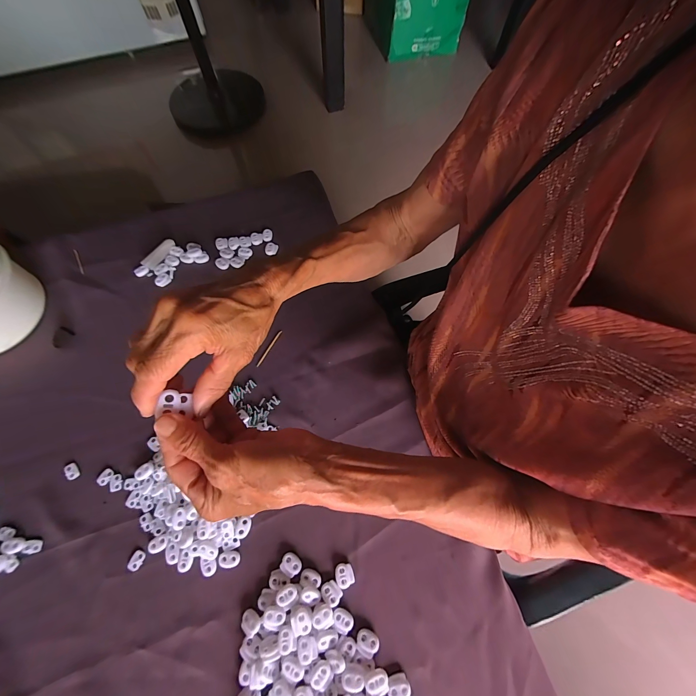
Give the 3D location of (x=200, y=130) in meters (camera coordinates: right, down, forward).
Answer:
(-0.628, -0.926, 1.292)

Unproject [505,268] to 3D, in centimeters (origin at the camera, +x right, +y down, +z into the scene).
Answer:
(12.8, -6.5, 24.8)

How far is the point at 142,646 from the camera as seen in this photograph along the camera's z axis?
30.6 cm

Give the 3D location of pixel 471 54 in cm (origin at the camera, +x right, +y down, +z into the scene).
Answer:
(64.3, -152.9, 158.2)

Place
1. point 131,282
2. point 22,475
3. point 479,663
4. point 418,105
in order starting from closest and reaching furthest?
point 479,663, point 22,475, point 131,282, point 418,105

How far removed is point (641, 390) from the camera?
15.5 centimetres

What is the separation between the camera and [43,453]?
0.375 meters

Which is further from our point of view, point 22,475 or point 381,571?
point 22,475

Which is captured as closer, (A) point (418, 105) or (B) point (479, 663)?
(B) point (479, 663)

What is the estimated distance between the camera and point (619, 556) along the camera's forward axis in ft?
0.593

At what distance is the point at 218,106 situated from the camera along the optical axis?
1.309 m

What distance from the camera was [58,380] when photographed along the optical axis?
0.407 m

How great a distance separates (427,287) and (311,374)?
24.2 cm

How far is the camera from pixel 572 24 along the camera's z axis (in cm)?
16.3

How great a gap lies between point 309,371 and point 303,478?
223 mm

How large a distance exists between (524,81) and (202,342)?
25.9 centimetres

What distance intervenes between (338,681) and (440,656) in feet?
0.337

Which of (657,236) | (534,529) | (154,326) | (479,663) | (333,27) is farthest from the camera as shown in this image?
(333,27)

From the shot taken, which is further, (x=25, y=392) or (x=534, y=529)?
(x=25, y=392)

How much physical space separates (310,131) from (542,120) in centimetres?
138.6

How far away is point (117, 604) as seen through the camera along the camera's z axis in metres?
0.320

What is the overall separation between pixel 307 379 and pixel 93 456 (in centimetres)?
27.5

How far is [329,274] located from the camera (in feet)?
0.973
